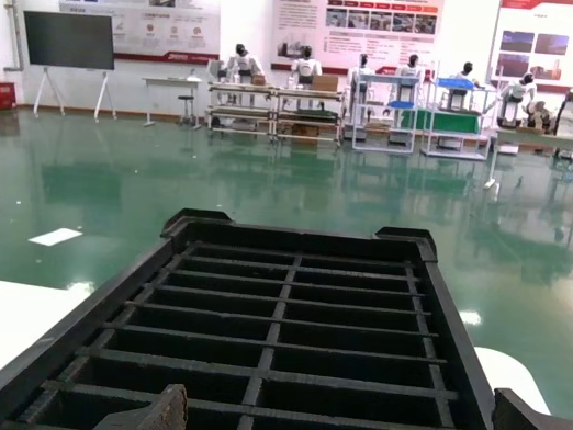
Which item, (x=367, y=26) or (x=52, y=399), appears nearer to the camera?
(x=52, y=399)

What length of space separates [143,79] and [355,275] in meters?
8.253

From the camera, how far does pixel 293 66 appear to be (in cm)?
740.2

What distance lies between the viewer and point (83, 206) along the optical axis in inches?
136.66

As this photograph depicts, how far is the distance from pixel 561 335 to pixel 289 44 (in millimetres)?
6629

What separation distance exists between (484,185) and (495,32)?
3233 millimetres

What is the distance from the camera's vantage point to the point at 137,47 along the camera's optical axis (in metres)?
7.824

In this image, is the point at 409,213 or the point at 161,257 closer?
the point at 161,257

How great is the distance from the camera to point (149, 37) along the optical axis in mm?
7755

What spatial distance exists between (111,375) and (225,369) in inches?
3.76

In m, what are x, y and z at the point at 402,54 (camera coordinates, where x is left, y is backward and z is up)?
(-1.963, -7.154, 2.729)

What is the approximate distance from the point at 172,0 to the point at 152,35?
2.327ft

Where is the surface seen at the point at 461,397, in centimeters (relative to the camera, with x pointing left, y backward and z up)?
(-12.8, -30.6, -13.4)

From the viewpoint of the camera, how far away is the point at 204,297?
0.472m

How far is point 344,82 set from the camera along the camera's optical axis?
7.427 m

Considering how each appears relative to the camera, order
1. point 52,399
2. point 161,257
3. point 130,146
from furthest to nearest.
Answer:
point 130,146 > point 161,257 > point 52,399

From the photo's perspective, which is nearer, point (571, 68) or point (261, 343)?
point (261, 343)

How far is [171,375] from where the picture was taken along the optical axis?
35.1cm

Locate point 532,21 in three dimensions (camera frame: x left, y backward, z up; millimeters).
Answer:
(-3934, -6569, 3101)

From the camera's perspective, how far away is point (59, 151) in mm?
5406

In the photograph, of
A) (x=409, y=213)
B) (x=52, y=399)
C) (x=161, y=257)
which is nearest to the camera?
(x=52, y=399)

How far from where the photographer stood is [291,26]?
24.183 ft

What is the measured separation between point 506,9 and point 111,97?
6.974 meters
